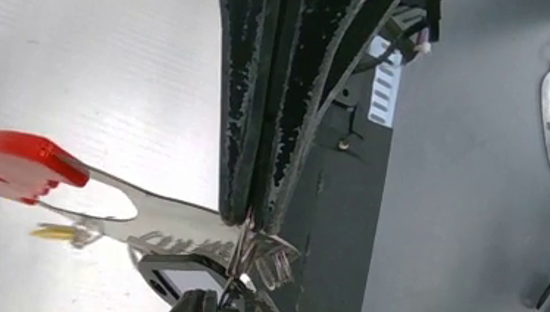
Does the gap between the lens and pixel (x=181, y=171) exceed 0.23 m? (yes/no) Yes
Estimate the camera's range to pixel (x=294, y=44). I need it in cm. 10.9 cm
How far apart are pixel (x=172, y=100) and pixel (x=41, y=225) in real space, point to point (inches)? 5.0 in
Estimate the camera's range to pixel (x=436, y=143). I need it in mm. 592 mm
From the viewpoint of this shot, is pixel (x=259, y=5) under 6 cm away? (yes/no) No
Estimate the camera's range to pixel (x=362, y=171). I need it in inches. 21.1 in
